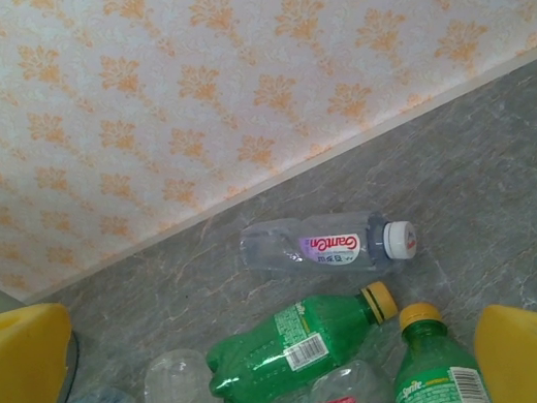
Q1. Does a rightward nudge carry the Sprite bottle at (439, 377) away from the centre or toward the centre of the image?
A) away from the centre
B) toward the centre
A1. A

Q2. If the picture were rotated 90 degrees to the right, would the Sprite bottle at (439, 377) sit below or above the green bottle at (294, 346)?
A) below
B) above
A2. A

